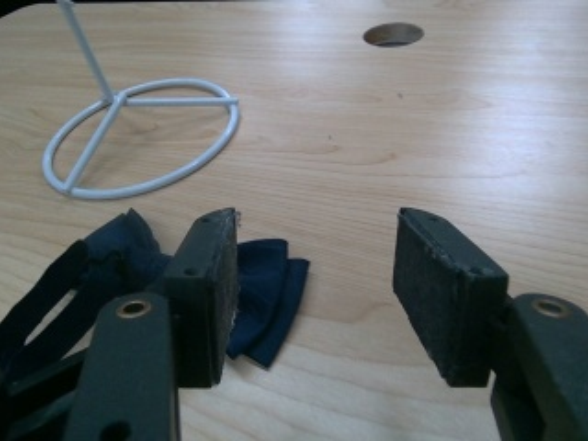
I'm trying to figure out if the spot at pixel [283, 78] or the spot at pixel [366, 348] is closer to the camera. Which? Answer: The spot at pixel [366, 348].
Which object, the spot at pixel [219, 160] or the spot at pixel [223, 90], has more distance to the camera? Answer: The spot at pixel [223, 90].
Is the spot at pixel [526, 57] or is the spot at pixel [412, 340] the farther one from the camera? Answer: The spot at pixel [526, 57].
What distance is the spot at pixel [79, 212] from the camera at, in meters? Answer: 0.226 meters.
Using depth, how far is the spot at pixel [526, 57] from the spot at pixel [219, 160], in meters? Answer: 0.227 meters.
